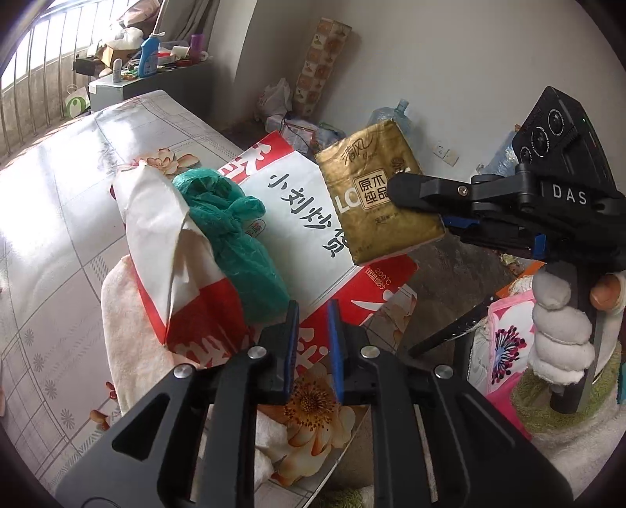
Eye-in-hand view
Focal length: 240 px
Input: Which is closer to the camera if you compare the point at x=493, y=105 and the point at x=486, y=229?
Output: Looks like the point at x=486, y=229.
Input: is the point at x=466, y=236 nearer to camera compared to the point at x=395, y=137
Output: No
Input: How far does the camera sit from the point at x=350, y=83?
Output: The point at x=350, y=83 sits about 53.1 in away.
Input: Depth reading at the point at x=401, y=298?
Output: Around 8.6 in.
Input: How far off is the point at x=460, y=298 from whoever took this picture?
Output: It's about 39.1 in away.
